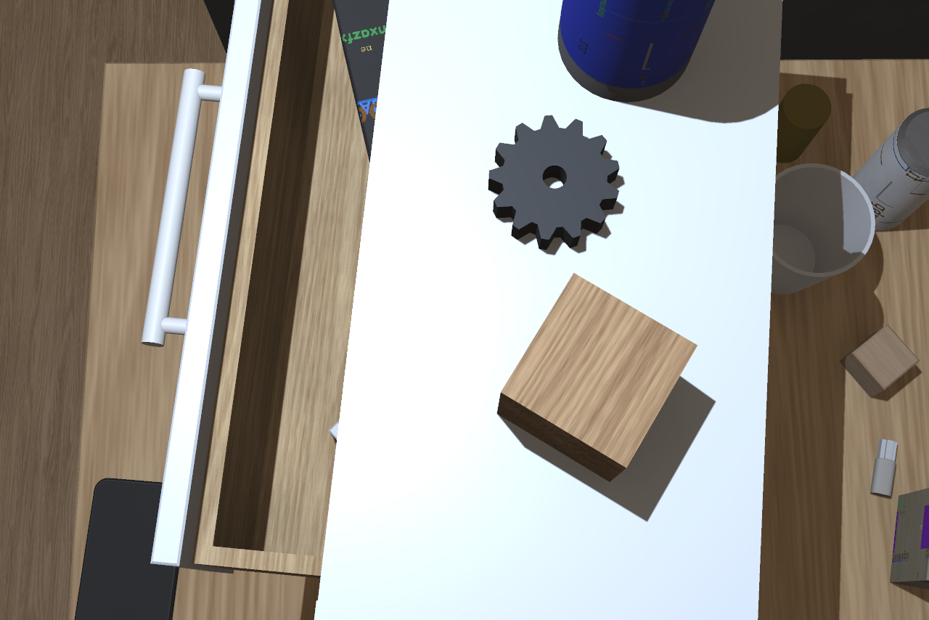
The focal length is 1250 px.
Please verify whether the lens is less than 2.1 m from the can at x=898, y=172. yes
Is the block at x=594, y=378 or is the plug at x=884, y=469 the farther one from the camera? plug
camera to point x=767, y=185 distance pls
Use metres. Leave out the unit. 0.534
